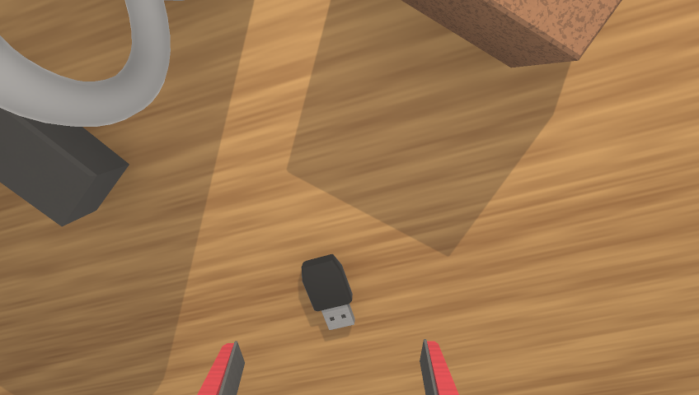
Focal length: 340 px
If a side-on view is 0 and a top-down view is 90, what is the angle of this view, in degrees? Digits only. 71
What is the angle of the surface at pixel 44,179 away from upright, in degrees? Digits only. 90
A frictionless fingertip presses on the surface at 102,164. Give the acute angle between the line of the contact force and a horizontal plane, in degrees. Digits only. 0
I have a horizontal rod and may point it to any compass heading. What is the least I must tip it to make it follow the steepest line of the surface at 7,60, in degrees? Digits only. 85
